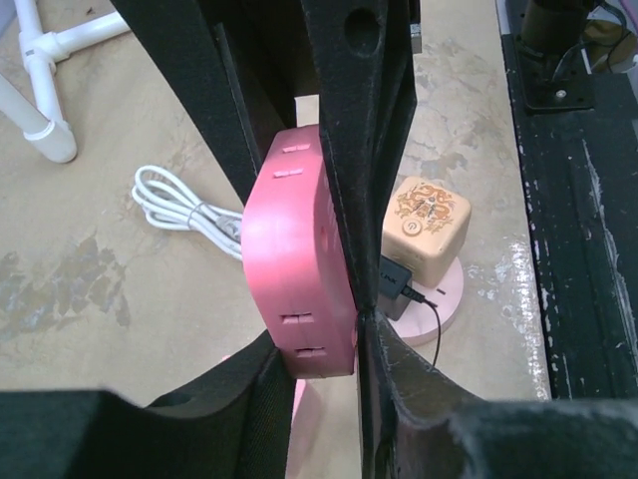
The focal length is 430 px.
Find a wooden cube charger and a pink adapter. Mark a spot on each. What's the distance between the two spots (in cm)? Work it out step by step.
Wooden cube charger: pixel (427, 223), depth ≈ 30.7 cm
Pink adapter: pixel (291, 235), depth ≈ 8.9 cm
Offset in the image plane ≈ 6.5 cm
Depth offset = 30.7 - 8.9 = 21.8 cm
Distance = sqrt(offset in the image plane^2 + depth offset^2) = sqrt(6.5^2 + 21.8^2) = 22.7 cm
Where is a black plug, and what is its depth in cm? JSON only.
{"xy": [394, 291], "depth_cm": 30.0}
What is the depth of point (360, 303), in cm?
12.8
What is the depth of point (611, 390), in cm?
31.9
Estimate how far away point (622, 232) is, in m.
0.375
